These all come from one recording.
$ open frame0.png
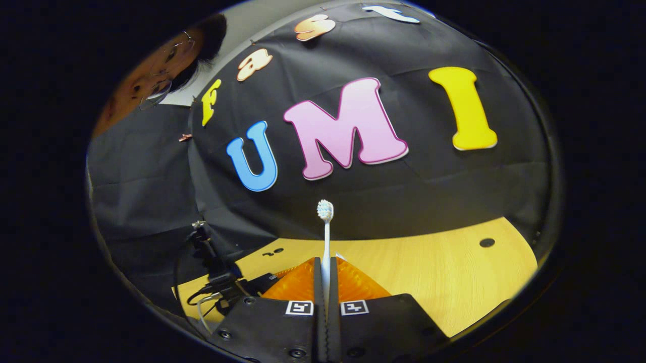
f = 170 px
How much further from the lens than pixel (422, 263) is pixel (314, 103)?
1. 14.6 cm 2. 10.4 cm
1

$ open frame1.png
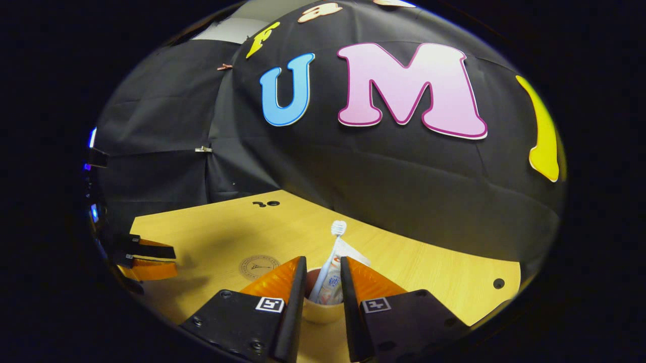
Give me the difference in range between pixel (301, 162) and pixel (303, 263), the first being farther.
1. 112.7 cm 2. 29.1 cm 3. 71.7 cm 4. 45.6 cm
4

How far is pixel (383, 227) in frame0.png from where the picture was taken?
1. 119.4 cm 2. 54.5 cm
2

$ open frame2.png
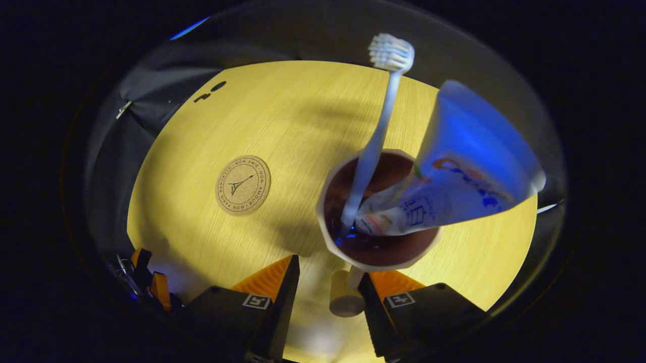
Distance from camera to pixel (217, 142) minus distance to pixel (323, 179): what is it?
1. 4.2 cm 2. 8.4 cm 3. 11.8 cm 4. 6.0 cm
1

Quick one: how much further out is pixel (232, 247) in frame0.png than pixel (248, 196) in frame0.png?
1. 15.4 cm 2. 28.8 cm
1

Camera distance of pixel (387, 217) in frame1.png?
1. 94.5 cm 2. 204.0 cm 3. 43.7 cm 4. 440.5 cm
3

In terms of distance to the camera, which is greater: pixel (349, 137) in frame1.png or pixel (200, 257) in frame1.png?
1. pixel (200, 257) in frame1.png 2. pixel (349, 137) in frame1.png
2

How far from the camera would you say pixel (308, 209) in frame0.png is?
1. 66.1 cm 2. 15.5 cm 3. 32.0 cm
1

